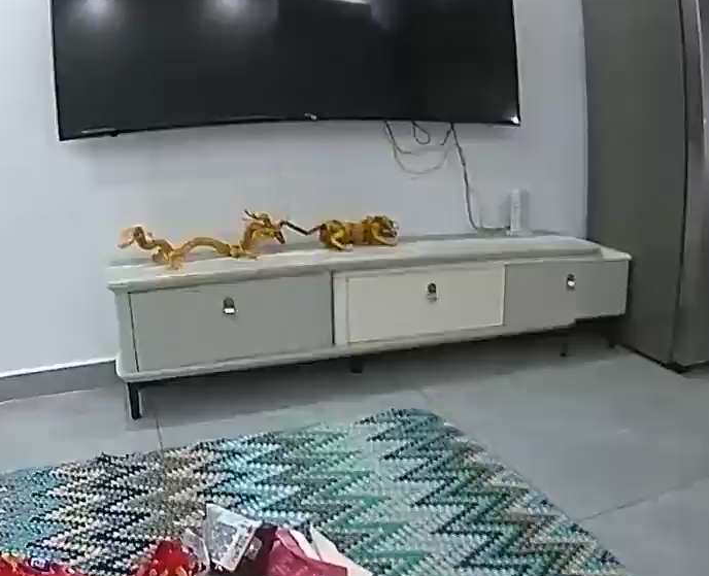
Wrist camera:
### Which is closer to where the photo was taken from, point (223, 314) or point (428, 143)?
point (223, 314)

### Which is further off, point (53, 132) or point (488, 350)?
point (488, 350)

### How far does point (44, 100) lie from the point of view of this shot in metres?
1.71 m

### How far back from the lens is point (407, 258) in metres?
1.93 m

### Point (271, 69) — depth in metres?
1.89 m

### What distance is there between point (488, 350) and point (271, 69) in metres?
1.22 m

